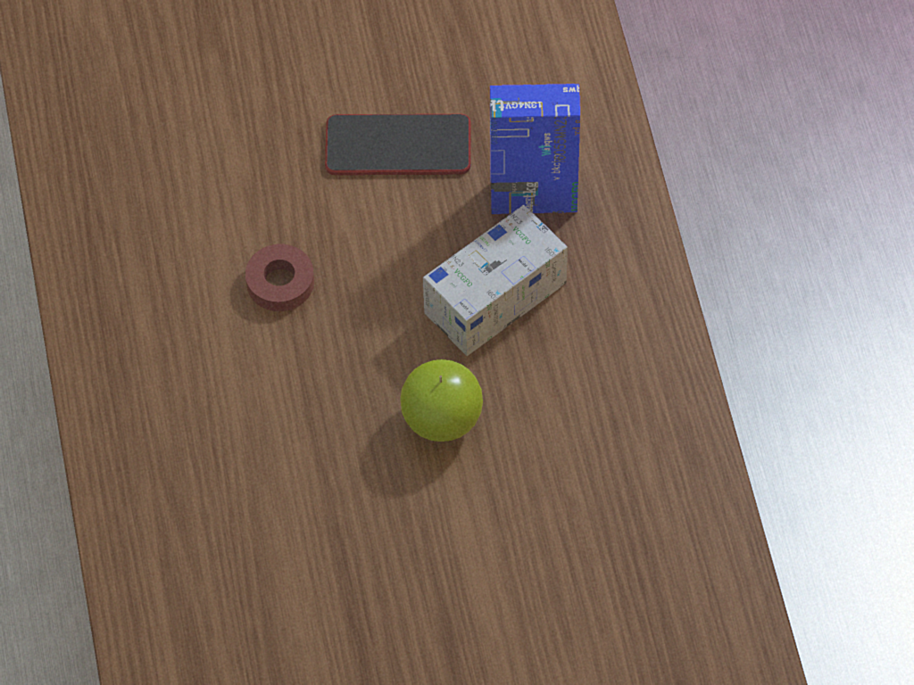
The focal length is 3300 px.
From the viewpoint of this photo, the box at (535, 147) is 3.3 m away.
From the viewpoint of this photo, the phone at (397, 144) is 3.5 m away.
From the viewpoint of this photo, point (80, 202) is 3.4 m away.
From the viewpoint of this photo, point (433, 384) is 3.2 m away.
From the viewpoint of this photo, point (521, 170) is 3.4 m away.
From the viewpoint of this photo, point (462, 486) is 3.3 m away.
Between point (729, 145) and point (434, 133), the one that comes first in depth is point (434, 133).
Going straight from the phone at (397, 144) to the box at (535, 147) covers 0.2 m.
